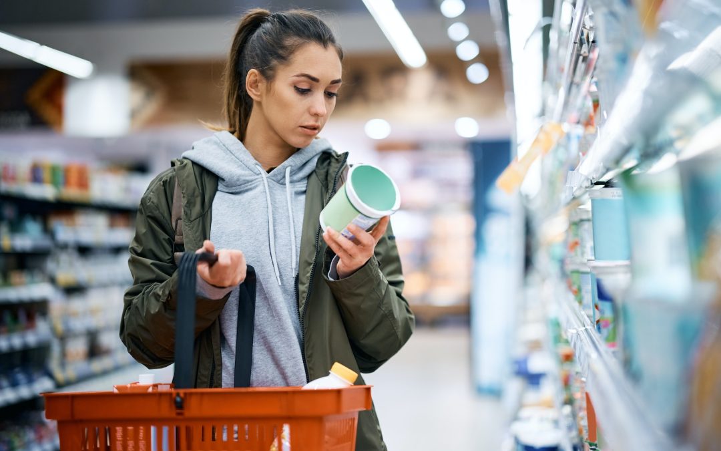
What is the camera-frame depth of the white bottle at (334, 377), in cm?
127.2
